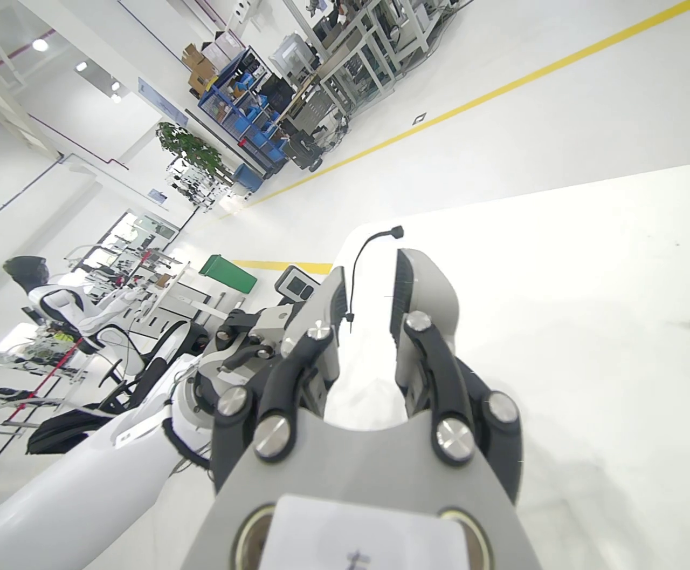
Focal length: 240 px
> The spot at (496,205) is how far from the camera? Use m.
Somewhere near 0.384 m.
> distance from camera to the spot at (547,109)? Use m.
Somewhere near 1.342 m.
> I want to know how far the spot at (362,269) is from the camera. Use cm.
Its depth is about 50.7 cm.
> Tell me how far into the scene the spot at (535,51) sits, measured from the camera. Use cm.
Roughly 168.9 cm.
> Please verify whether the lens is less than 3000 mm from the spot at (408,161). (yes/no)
Yes.
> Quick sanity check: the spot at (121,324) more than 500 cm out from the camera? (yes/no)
No.
